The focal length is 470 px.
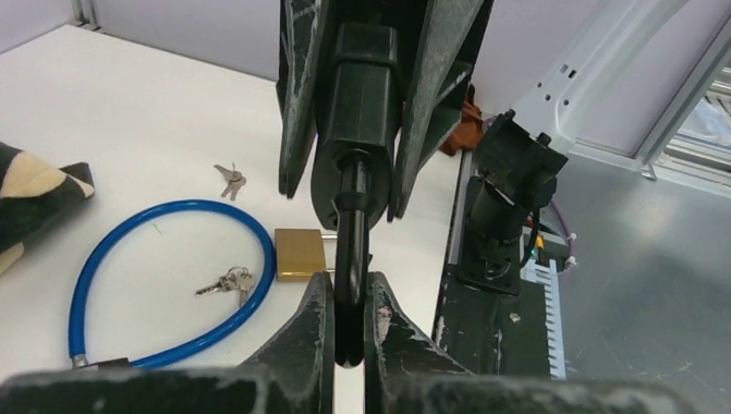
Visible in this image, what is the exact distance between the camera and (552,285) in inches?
21.16

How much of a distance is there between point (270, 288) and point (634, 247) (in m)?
0.475

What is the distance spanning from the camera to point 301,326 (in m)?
0.096

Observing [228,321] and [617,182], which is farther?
[617,182]

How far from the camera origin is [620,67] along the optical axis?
1.436 ft

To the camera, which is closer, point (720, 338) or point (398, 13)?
point (398, 13)

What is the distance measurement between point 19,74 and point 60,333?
0.467 meters

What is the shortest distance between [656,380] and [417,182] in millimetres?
348

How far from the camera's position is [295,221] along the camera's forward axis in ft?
1.779

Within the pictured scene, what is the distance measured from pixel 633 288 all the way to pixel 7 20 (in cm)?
97.3

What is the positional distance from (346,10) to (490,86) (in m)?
0.665

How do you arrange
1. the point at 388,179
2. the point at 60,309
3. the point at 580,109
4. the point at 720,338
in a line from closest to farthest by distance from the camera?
the point at 388,179 < the point at 60,309 < the point at 580,109 < the point at 720,338

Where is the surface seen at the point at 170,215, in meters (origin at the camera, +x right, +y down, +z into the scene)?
(-0.215, 0.009, 0.515)

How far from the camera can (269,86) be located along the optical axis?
2.490 feet

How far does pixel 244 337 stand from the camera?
421mm

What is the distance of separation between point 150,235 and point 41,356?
153 millimetres

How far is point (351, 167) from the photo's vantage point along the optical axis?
0.136 metres

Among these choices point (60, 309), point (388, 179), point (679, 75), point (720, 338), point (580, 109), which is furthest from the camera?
point (679, 75)

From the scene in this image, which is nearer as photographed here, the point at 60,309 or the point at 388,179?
the point at 388,179

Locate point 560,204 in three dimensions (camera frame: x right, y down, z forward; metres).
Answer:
(0.272, -0.004, 0.660)

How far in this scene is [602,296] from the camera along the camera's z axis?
1.769 feet

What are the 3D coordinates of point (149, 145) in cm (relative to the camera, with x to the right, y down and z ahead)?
(-27.5, -7.8, 59.7)

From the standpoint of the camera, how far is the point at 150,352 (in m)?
0.393
